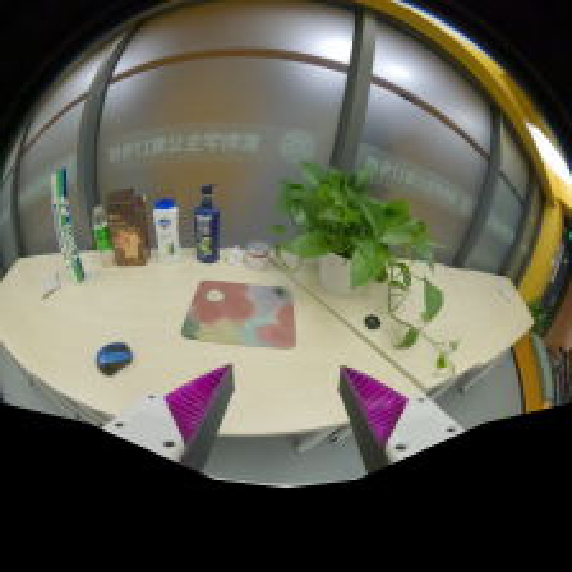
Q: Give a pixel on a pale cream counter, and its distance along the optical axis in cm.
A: (x=154, y=358), 38 cm
